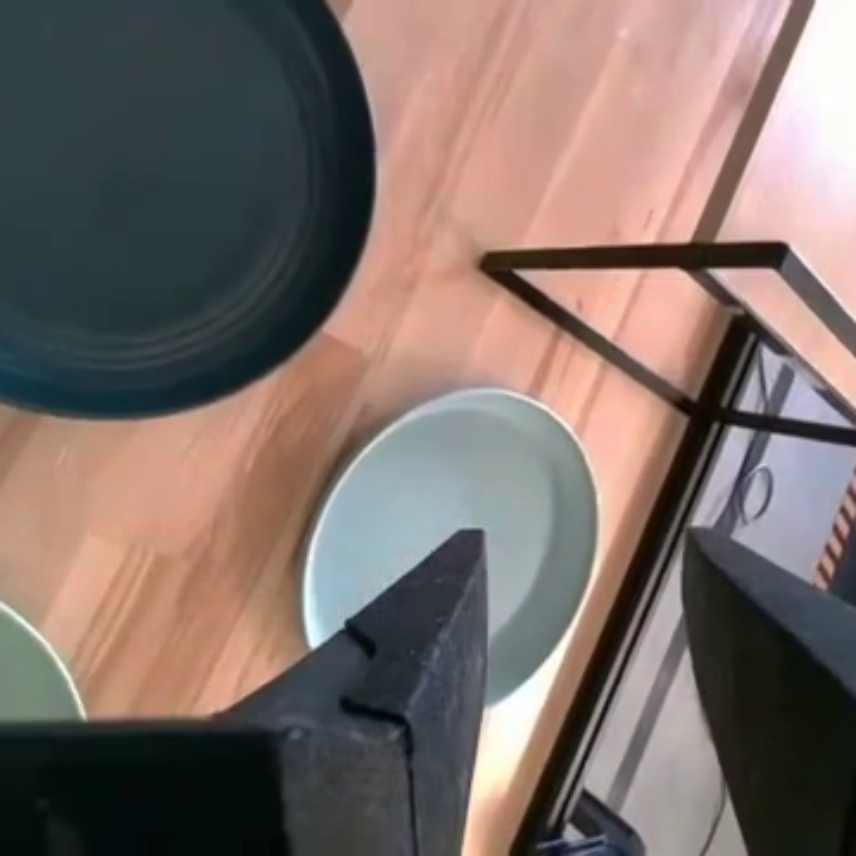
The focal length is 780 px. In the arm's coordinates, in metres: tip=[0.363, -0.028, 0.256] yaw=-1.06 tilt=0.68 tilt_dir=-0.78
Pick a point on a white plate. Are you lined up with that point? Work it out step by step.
White plate: pixel (474, 464)
Where the gripper would land, going straight down: (168, 386)
Offset right in the image ≈ 0.161 m
Offset up in the image ≈ -0.059 m
Image right, in the arm's axes = (cos(yaw), sin(yaw)) = (cos(-1.06), sin(-1.06)) = (0.489, -0.872)
Image up, in the arm's axes = (-sin(yaw), cos(yaw)) = (0.872, 0.489)
Move = offset right * image right + offset up * image up = 0.161 * (0.489, -0.872) + (-0.059) * (0.872, 0.489) = (0.027, -0.169) m
New position = tip + move = (0.363, -0.028) + (0.027, -0.169) = (0.390, -0.197) m
Length of the move = sqrt(0.027^2 + (-0.169)^2) = 0.171 m
Lined up (within 0.02 m)? 0.171 >= 0.02, so no
